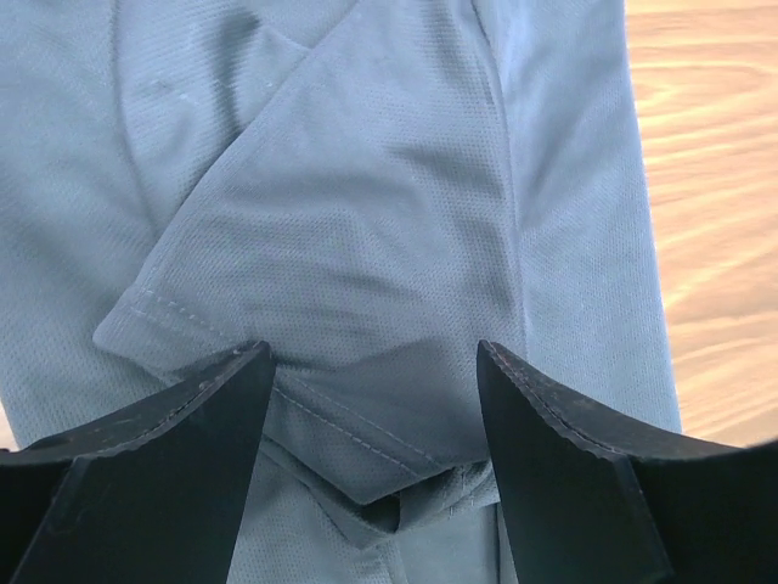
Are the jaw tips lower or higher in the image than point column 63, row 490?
higher
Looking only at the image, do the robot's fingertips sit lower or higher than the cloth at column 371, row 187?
lower
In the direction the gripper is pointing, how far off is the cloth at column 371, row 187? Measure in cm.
4.3
